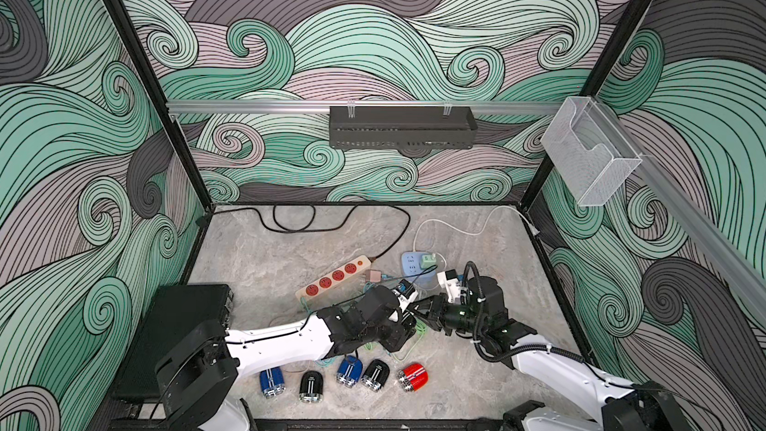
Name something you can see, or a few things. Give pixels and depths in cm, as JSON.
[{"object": "black electric shaver", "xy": [376, 373], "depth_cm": 82.0}, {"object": "black power strip cable", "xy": [287, 216], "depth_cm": 120.8}, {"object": "white power strip cable", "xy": [534, 230], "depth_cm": 119.0}]
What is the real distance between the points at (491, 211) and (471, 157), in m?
0.223
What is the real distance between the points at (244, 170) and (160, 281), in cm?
44.3
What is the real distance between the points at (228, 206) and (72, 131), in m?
0.591
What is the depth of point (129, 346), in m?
0.844
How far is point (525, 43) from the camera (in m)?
0.861
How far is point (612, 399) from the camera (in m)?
0.440
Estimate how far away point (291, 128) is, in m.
1.047
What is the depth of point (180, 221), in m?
1.096
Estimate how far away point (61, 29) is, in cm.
65.3
